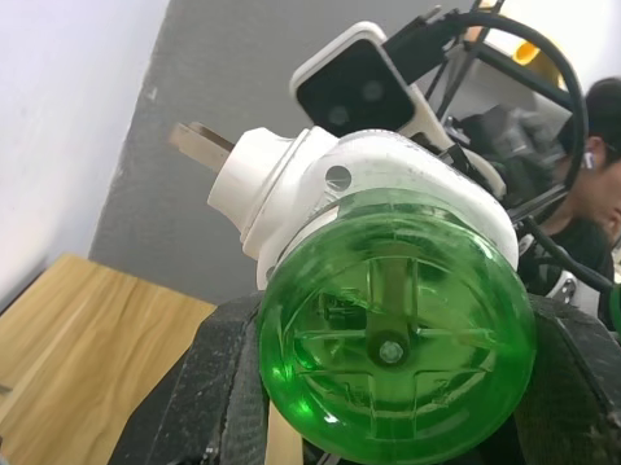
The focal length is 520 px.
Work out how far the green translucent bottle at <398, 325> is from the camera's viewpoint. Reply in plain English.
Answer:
Seen from the camera, the green translucent bottle at <398, 325> lies at a depth of 8.2cm.
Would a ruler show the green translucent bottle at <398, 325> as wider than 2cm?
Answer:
Yes.
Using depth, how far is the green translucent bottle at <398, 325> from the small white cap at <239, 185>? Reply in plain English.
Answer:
The green translucent bottle at <398, 325> and the small white cap at <239, 185> are 5.8cm apart.
